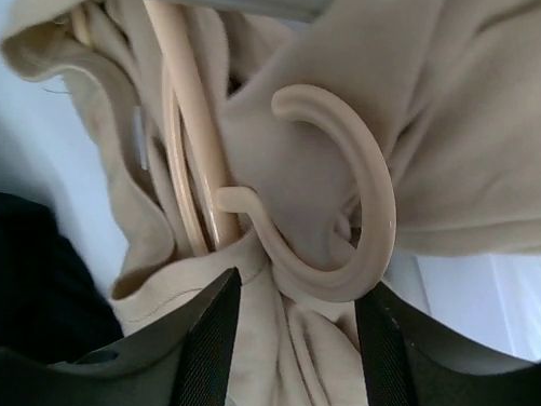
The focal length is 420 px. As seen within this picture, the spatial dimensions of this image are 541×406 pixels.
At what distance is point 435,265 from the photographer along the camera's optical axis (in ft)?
0.500

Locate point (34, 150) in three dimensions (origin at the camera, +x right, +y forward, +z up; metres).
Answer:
(-0.185, 0.337, 0.041)

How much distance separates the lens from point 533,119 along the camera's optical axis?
4.14 inches

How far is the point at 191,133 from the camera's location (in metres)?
0.154

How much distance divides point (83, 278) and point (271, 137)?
0.258m

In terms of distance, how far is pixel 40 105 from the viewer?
0.317 metres

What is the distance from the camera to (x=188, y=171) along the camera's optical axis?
6.96 inches

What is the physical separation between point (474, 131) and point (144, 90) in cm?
14.8

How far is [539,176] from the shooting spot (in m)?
0.107

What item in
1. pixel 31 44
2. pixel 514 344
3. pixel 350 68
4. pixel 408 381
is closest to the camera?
pixel 408 381

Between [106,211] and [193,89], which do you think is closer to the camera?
[193,89]

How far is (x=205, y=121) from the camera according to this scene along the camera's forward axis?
0.153m

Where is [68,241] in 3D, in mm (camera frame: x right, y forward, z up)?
(-160, 337, -31)

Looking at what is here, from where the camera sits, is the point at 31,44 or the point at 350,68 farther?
the point at 31,44

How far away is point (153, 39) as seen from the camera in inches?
7.09

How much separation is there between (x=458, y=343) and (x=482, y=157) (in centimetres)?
5.8

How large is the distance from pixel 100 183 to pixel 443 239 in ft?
0.787
